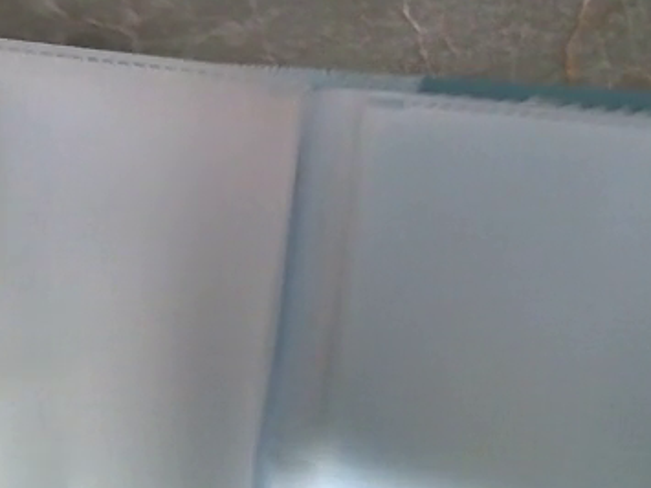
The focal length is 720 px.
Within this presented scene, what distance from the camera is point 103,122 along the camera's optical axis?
4.66 inches

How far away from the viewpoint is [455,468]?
0.11 meters

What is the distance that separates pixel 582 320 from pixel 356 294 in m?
0.03

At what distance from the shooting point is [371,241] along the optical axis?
11.4 cm

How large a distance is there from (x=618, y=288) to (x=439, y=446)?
0.04 metres

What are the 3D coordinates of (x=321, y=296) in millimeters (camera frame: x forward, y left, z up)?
(117, 1, -9)

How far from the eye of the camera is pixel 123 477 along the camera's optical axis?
0.12 m

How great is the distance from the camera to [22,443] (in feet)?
0.40

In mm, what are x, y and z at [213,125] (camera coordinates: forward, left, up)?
(116, 18, 19)

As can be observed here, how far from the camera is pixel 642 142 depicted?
10.7 centimetres

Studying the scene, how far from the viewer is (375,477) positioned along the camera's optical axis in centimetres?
11.6

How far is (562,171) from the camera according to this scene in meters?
0.11

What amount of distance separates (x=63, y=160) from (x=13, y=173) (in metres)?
0.01

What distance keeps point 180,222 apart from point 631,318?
7.0cm

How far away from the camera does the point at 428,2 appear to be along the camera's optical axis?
0.374 ft

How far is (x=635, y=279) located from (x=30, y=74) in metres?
0.10

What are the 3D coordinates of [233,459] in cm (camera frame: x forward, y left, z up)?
(12.0, 1.6, -3.7)

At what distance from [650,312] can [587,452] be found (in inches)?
0.89
